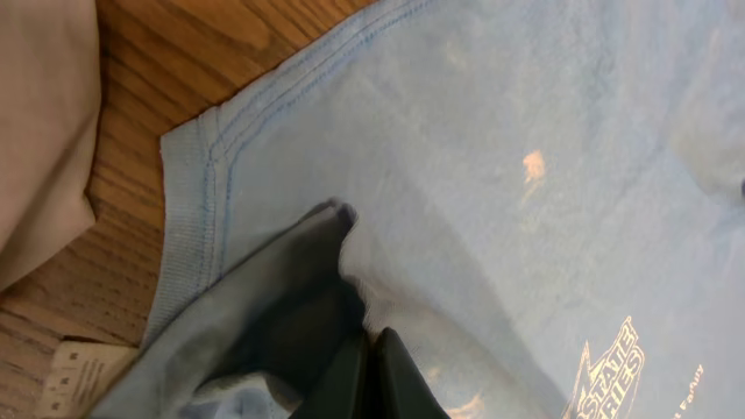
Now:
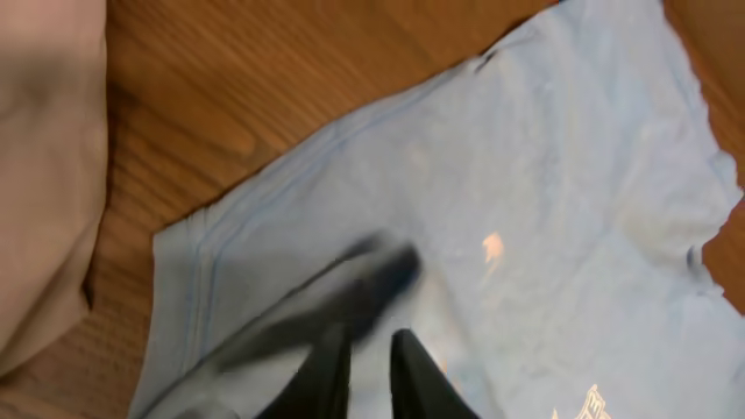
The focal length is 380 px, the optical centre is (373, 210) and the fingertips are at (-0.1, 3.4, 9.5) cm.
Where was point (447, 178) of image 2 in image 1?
[488, 84]
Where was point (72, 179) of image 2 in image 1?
[59, 63]
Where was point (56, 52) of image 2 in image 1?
out of view
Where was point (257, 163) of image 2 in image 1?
[274, 59]
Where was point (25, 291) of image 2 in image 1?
[21, 183]
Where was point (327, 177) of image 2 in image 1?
[353, 76]
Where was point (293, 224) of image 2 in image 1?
[317, 128]
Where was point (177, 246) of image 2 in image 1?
[187, 149]
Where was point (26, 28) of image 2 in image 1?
out of view
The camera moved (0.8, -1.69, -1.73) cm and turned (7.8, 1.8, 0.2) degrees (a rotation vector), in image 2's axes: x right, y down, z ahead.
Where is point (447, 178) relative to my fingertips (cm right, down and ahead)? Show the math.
In image 1: (488, 84)
Lens distortion: small
Without the rotation = (488, 84) rotated by (-7.8, -1.8, -0.2) degrees = (471, 140)
Disparity in y = 140 - 178 = -38 px
Pixels from centre = 140 - 210 = -70 px
Depth = (focal length * move down - pixels from centre * move ahead) / disparity = (380 * (-1.69) - (-70) * (-1.73)) / (-38) = (-642.2 - 121.1) / (-38) = -763.3 / (-38) = 20.1 cm
Right of the camera = (x - centre x) * depth / focal length = (447 - 373) * 20.1 / 380 = 3.9 cm
Down from the camera = (y - centre y) * depth / focal length = (178 - 210) * 20.1 / 380 = -1.7 cm
From the fingertips = (right, down, depth) - fingertips = (3.9, -1.7, 20.1) - (-0.1, 3.4, 9.5) = (4.0, -5.1, 10.6) cm
Would the fingertips close on that exact spot? no
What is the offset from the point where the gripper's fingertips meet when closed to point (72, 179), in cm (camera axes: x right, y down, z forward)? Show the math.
In image 1: (59, 63)
Lens distortion: small
Without the rotation = (59, 63) rotated by (-7.8, -1.8, -0.2) degrees = (52, 118)
Disparity in y = 118 - 179 = -61 px
Pixels from centre = 118 - 210 = -92 px
Depth = (focal length * move down - pixels from centre * move ahead) / disparity = (380 * (-1.69) - (-92) * (-1.73)) / (-61) = (-642.2 - 159.16) / (-61) = -801.36 / (-61) = 13.1 cm
Right of the camera = (x - centre x) * depth / focal length = (72 - 373) * 13.1 / 380 = -10.4 cm
Down from the camera = (y - centre y) * depth / focal length = (179 - 210) * 13.1 / 380 = -1.1 cm
From the fingertips = (right, down, depth) - fingertips = (-10.4, -1.1, 13.1) - (-0.1, 3.4, 9.5) = (-10.3, -4.5, 3.6) cm
Would the fingertips close on that exact spot? no
